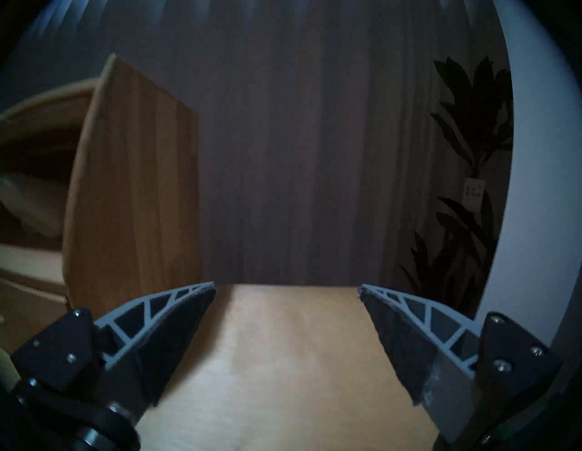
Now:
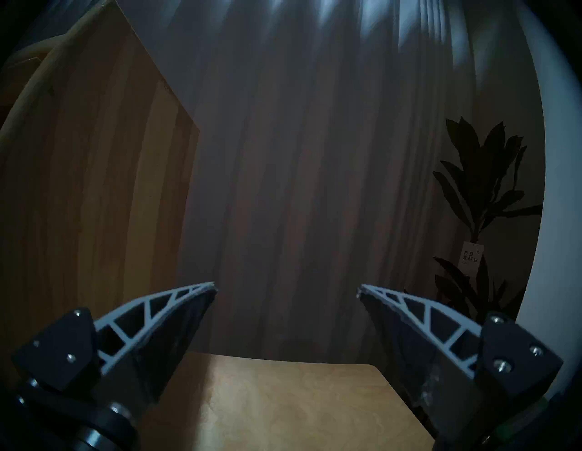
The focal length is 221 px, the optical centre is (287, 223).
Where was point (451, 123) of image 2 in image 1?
[439, 64]
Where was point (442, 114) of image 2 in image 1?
[434, 56]
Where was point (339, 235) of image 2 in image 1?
[346, 187]
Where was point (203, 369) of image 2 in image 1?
[229, 294]
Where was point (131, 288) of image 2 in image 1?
[167, 229]
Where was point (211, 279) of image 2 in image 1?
[238, 241]
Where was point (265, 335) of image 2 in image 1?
[291, 284]
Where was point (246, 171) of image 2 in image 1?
[252, 142]
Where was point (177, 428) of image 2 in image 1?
[207, 329]
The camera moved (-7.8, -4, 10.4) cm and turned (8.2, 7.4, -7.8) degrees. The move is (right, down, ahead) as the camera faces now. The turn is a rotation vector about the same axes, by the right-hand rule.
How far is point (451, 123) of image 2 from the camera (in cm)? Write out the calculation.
Match in image 1: (439, 64)
Lens distortion: too large to triangulate
Depth: about 77.7 cm
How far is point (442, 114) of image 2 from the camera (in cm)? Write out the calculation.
Match in image 1: (434, 56)
Lens distortion: too large to triangulate
Depth: about 101.1 cm
